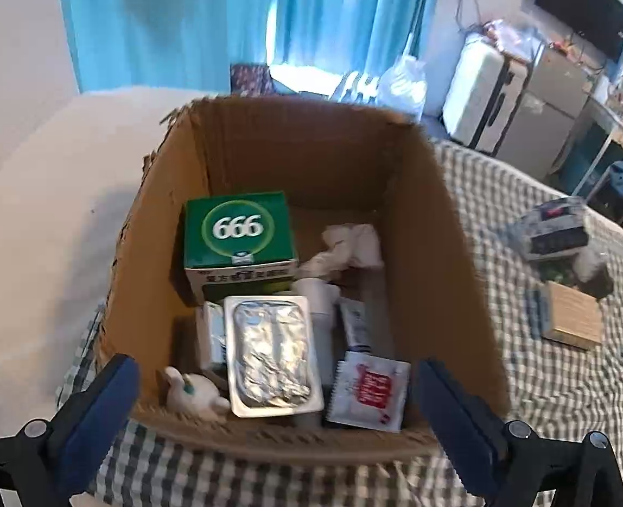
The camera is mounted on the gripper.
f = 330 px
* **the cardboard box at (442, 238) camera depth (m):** 0.239
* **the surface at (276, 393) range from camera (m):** 0.220
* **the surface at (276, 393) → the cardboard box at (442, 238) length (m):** 0.165
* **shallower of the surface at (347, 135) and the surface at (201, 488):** surface at (201, 488)
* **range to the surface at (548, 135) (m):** 1.394
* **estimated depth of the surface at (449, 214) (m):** 0.231
